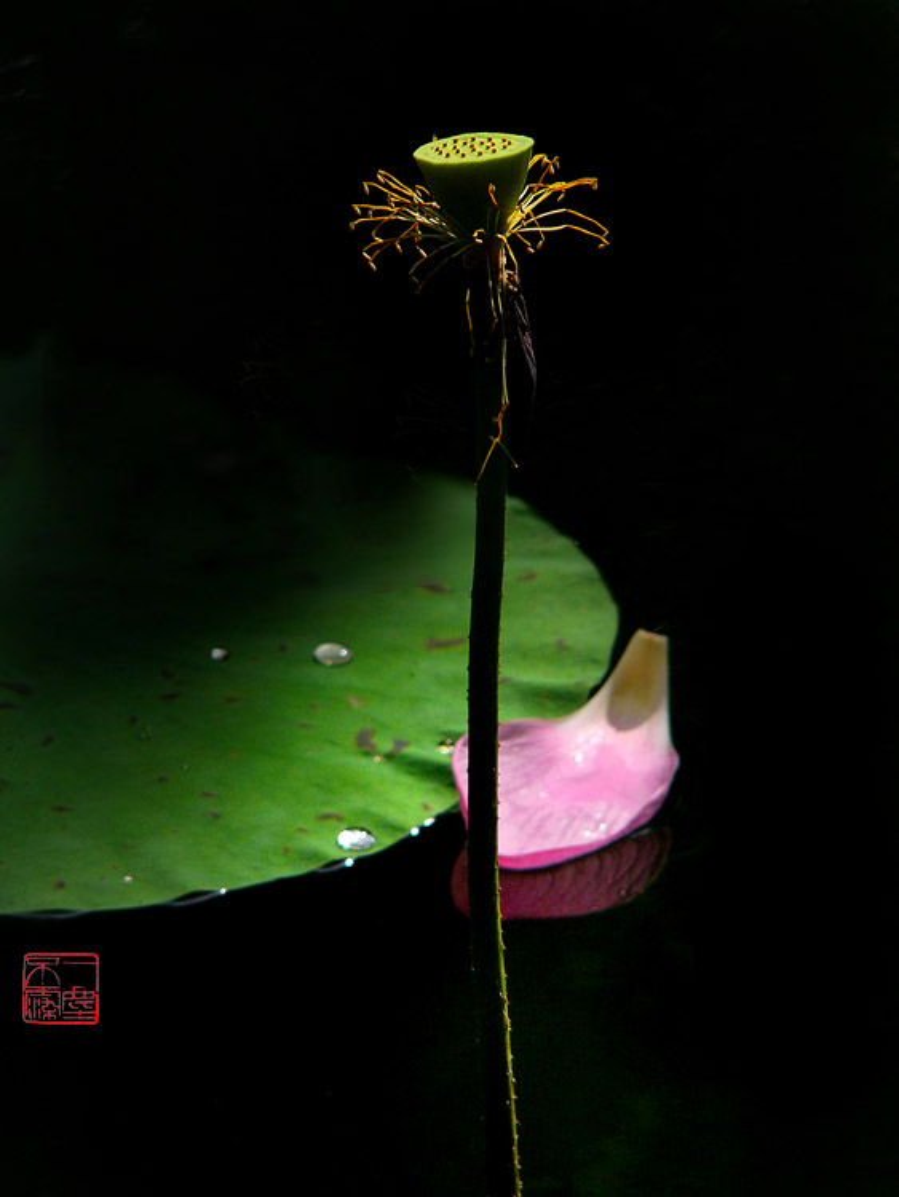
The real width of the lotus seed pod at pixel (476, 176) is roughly 3.7 cm.
